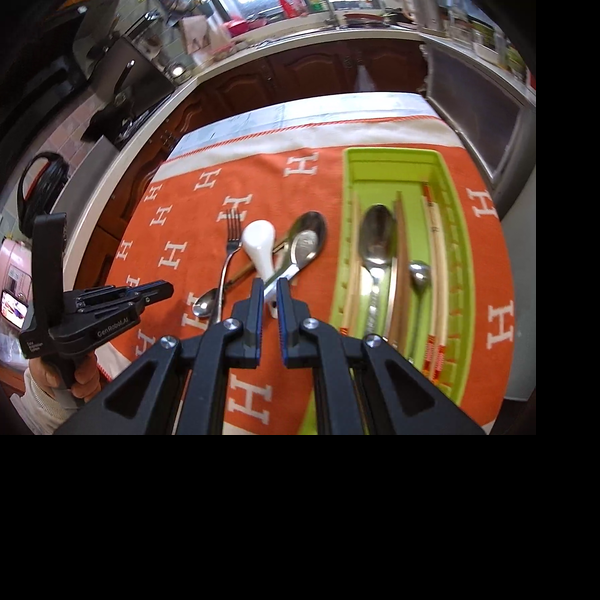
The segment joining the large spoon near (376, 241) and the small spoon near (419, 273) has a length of 5.3 cm.
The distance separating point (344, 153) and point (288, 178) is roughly 9.5 cm.
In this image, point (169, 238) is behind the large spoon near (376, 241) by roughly 14.4 cm.
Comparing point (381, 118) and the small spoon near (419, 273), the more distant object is point (381, 118).
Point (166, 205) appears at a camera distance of 36.6 cm.
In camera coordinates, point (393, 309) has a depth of 14.7 cm.
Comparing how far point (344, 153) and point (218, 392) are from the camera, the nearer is point (218, 392).
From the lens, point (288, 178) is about 27.7 cm away.
